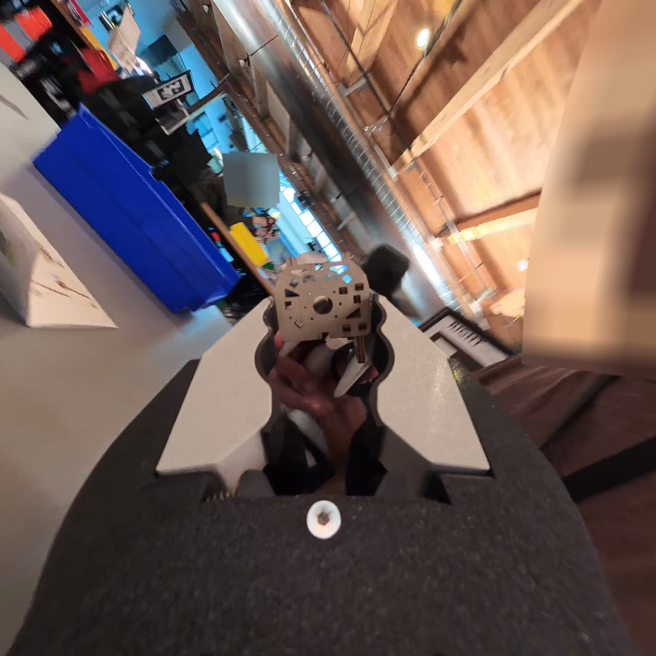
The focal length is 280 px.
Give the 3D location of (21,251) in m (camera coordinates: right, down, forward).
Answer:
(-0.177, -0.044, 0.159)

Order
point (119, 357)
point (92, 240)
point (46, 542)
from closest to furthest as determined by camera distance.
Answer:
point (46, 542) < point (119, 357) < point (92, 240)

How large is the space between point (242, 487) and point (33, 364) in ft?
0.74

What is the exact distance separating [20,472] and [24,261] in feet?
0.38

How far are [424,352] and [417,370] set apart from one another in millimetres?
10

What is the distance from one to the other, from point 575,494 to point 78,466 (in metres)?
0.33

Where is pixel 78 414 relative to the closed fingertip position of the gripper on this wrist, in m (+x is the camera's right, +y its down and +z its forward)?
(-0.173, 0.074, 0.037)

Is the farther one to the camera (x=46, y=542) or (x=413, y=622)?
(x=46, y=542)

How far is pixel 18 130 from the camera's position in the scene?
0.40m

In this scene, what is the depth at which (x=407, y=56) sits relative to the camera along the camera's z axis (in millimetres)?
3059

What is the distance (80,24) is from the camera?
207.4 centimetres

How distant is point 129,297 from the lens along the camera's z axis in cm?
35.9

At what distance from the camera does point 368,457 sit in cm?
23.1

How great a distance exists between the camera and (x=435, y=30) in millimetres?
2660

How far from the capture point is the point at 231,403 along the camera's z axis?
77 mm

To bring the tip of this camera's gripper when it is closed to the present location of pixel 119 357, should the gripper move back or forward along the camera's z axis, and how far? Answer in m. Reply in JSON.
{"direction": "forward", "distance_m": 0.111}

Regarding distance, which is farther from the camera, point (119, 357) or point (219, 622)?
point (119, 357)

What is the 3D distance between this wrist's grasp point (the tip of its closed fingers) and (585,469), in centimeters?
23.0

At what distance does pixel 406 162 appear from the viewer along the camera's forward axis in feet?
12.00

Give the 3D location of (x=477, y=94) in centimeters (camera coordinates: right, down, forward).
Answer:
(128.5, -201.0, 236.6)

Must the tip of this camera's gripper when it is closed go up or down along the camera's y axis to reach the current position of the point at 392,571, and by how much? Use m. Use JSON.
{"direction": "down", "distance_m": 0.053}

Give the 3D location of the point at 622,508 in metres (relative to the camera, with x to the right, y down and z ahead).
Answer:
(0.190, 0.117, 0.178)

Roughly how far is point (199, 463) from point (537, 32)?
2.91m

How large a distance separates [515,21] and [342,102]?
1.91 meters

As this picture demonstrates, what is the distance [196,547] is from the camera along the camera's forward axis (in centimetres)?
4.6

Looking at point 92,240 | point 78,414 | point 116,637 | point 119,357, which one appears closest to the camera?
point 116,637

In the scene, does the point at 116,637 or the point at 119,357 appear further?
the point at 119,357
